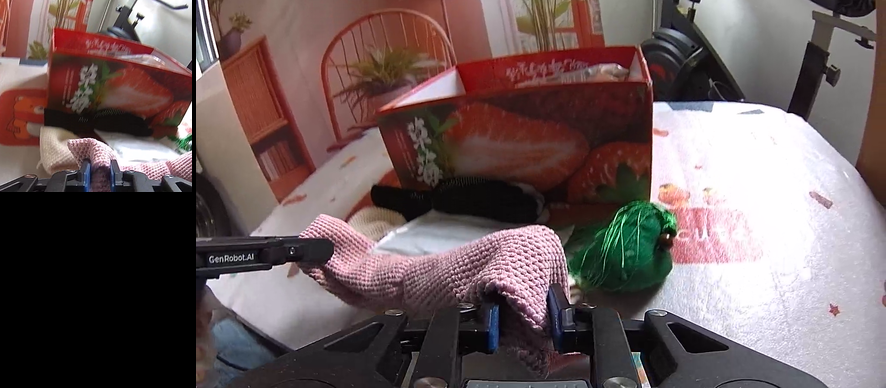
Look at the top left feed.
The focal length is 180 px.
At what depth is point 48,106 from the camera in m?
0.309

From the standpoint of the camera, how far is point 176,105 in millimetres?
369

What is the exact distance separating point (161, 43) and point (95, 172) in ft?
4.557

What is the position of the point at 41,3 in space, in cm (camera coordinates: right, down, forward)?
(-26.6, -46.5, 78.8)

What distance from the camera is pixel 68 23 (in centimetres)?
97.2

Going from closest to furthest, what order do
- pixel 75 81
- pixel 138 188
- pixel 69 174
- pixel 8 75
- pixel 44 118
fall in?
pixel 138 188 < pixel 69 174 < pixel 44 118 < pixel 75 81 < pixel 8 75

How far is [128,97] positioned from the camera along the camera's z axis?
13.13 inches

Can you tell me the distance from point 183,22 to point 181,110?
3.534ft

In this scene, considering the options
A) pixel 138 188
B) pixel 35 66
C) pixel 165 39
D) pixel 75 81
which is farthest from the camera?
pixel 165 39

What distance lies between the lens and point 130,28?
3.876 feet

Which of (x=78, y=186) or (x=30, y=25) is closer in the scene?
(x=78, y=186)

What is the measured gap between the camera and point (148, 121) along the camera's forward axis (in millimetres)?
375

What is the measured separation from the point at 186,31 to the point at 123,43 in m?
0.932

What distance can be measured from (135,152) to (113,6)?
1550 millimetres

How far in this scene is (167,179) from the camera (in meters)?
0.085

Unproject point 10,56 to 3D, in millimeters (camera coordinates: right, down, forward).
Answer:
(-420, -208, 823)

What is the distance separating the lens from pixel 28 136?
10.86 inches

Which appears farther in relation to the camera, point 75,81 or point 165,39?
point 165,39

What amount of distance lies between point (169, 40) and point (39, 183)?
1412 millimetres

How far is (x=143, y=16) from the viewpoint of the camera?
1106mm

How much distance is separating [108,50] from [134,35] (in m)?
0.756

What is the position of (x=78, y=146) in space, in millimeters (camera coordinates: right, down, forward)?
(-16, 44, 157)

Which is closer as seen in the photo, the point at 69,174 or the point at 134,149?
the point at 69,174
